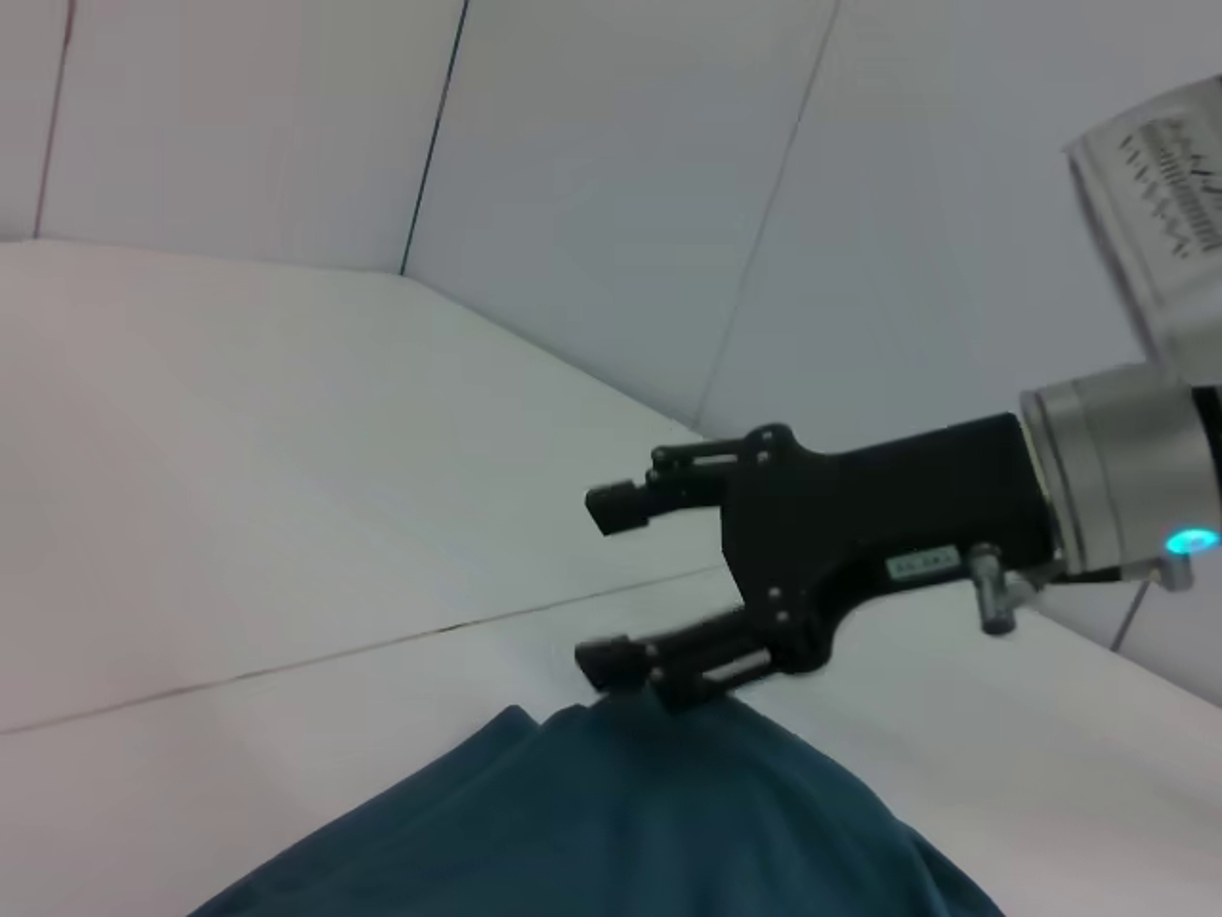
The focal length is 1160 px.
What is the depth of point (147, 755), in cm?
40.7
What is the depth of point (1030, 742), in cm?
64.5
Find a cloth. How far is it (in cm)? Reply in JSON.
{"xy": [617, 807], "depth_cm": 45.4}
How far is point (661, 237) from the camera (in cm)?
105.9
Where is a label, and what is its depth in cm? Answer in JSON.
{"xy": [919, 564], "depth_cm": 40.2}
